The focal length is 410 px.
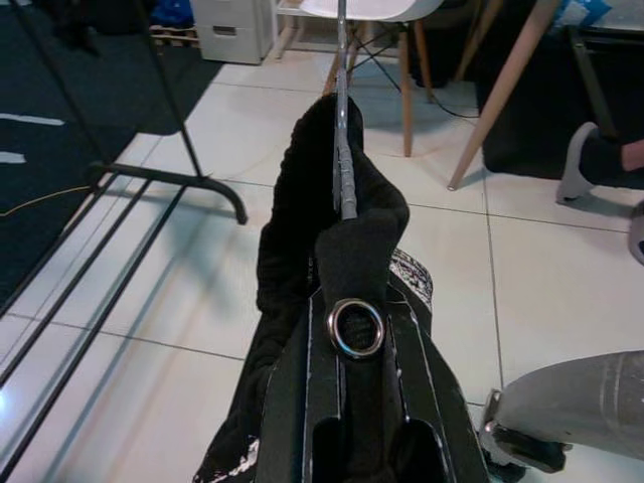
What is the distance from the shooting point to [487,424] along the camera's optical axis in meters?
0.543

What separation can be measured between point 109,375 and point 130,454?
180 mm

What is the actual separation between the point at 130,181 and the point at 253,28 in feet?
2.805

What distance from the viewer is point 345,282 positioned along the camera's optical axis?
83mm

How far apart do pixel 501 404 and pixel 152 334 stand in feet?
2.504

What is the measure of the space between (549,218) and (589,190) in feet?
0.429

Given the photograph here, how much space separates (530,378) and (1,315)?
1123 millimetres

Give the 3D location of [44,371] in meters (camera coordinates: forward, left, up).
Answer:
(0.885, 0.610, -0.286)

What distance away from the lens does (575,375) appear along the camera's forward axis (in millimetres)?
392

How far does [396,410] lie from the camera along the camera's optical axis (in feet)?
0.217

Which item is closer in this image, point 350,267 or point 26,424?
point 350,267

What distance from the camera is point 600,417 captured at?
358 mm

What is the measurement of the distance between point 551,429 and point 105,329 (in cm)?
92.3

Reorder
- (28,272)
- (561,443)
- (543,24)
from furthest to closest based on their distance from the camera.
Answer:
(28,272), (543,24), (561,443)

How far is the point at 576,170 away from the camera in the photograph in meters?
1.144

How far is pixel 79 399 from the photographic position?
848 millimetres

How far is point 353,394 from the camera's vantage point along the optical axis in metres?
0.071

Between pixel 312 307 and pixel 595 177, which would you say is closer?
pixel 312 307

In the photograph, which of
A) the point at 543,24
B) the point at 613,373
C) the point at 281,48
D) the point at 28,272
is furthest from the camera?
the point at 281,48

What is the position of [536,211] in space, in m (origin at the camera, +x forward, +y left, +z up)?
(1.244, -0.649, 0.088)

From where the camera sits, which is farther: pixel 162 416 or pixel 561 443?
pixel 162 416

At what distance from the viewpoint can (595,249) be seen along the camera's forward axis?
1.157 meters

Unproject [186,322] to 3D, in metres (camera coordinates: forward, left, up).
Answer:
(0.970, 0.329, -0.195)
